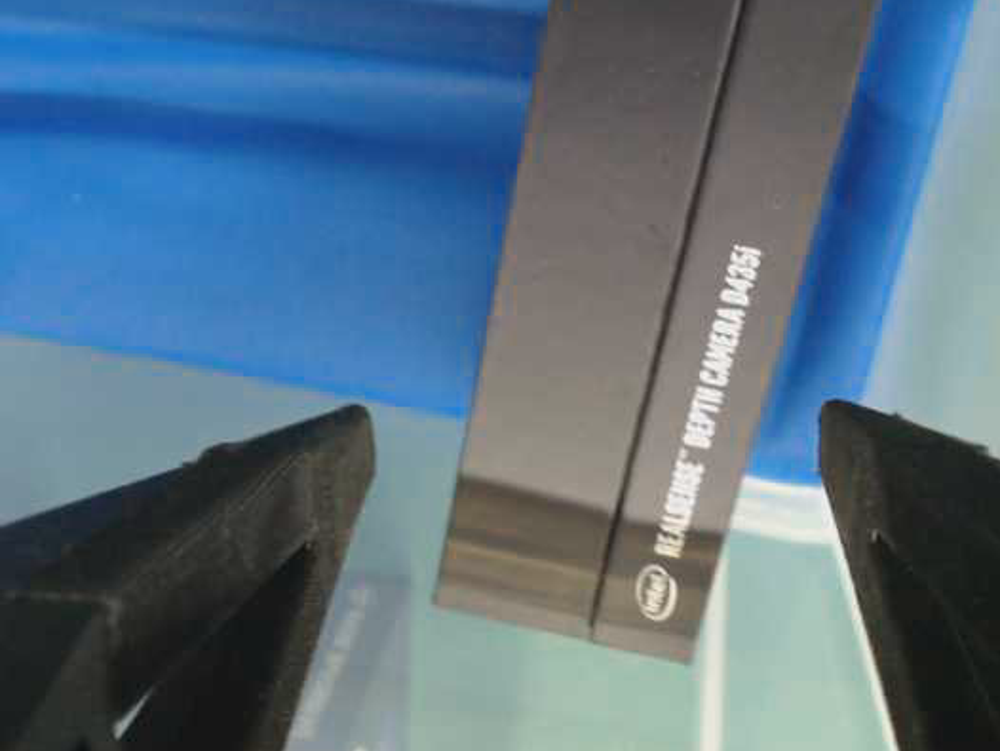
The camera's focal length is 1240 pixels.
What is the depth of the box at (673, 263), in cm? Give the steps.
Physical span ≈ 5.1 cm
Endpoints: (509, 224), (795, 293)
Apparent span = √((795 − 509)² + (293 − 224)²) = 294 px
Depth = focal length × physical span / apparent span = 1240 × 5.1 / 294 = 21.5 cm
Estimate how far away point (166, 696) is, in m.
0.123
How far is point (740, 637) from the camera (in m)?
0.286
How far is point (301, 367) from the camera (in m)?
0.315
